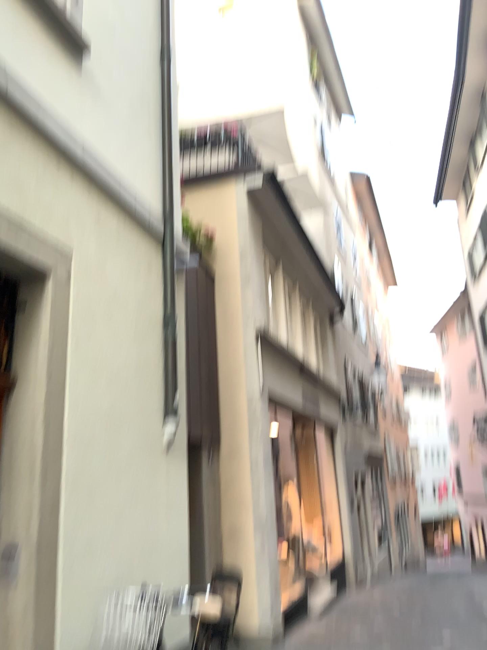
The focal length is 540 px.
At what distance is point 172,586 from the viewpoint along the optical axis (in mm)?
4066

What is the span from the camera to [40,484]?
9.39 feet

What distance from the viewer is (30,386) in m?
3.01

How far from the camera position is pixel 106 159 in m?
4.02

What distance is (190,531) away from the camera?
442 centimetres

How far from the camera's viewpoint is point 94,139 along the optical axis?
3865 mm

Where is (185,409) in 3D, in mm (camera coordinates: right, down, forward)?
(-510, 735, 4668)

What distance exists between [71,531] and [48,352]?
99 centimetres

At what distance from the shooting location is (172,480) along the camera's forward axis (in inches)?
171

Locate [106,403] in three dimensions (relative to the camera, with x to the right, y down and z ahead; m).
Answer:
(-0.90, 0.52, 3.53)

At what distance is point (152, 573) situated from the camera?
380 cm

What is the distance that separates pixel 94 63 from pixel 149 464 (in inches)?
118

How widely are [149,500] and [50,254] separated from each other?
1.90 m

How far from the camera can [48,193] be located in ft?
10.5

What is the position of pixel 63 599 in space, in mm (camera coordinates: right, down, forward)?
(-941, 1432, 2822)

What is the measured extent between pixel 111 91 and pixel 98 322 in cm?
193

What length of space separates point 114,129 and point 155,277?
1209 millimetres
